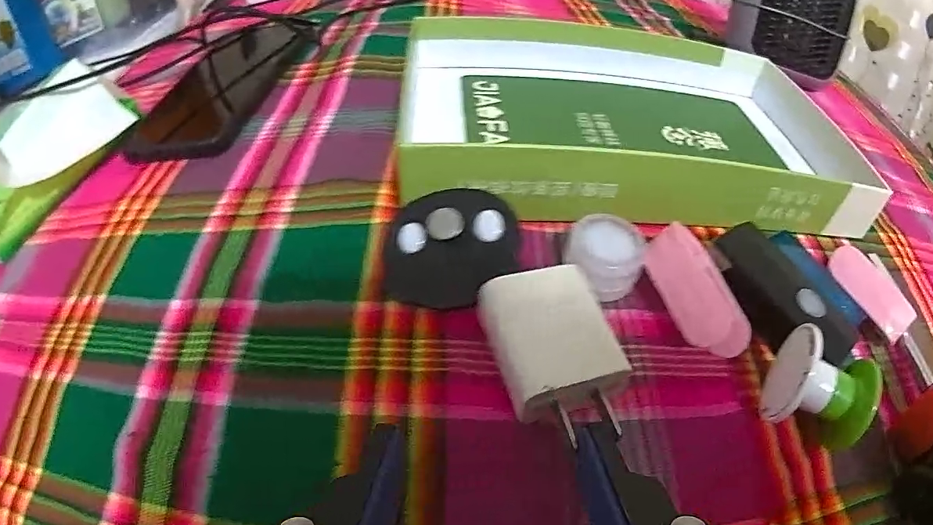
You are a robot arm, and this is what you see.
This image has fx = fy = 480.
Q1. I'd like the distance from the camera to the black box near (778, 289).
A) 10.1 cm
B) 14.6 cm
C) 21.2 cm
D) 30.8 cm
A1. B

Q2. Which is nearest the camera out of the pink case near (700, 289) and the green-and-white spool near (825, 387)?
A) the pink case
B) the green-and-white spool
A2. B

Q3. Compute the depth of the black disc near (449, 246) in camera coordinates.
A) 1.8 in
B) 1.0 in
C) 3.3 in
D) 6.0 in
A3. D

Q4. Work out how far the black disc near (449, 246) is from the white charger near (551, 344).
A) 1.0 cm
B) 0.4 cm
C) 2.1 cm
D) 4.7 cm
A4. D

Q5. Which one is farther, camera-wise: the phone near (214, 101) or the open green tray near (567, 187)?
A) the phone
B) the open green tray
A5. A

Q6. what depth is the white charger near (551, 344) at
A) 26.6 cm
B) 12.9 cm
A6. B

